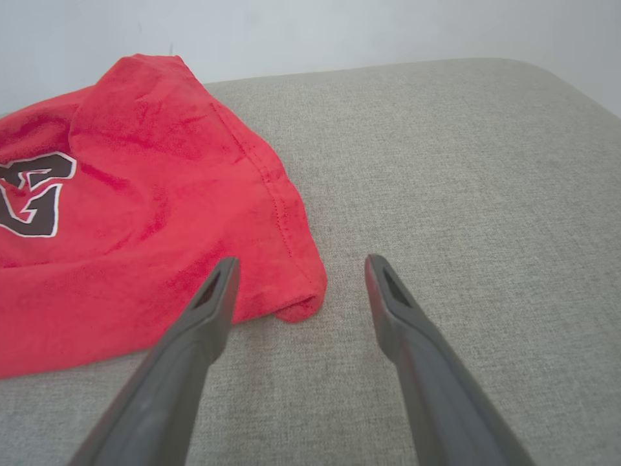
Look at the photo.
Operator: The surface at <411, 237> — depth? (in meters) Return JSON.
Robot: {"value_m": 0.172}
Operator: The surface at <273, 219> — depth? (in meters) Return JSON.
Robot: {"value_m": 0.168}
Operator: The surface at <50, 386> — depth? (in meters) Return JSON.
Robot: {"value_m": 0.133}
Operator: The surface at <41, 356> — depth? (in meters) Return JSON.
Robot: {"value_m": 0.138}
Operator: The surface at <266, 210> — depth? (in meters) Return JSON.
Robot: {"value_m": 0.170}
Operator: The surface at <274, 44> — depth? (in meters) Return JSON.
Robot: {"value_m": 0.495}
